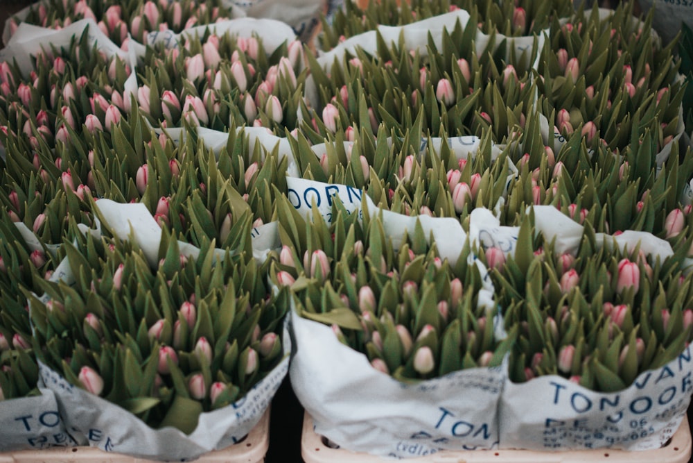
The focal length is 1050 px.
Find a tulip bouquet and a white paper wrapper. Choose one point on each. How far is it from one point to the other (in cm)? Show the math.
Tulip bouquet: at (389, 326), depth: about 106.5 cm
White paper wrapper: at (389, 400), depth: about 106.4 cm
Difference in the image plane: about 7.5 cm
Depth difference = 106.5 - 106.4 = 0.1 cm
Total distance = sqrt(difference in the image plane^2 + depth difference^2) = sqrt(7.5^2 + 0.1^2) = 7.5 cm
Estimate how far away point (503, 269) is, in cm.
114.6
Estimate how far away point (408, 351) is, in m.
1.08
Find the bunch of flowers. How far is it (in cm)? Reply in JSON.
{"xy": [160, 327], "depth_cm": 109.1}
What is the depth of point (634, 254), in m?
1.14
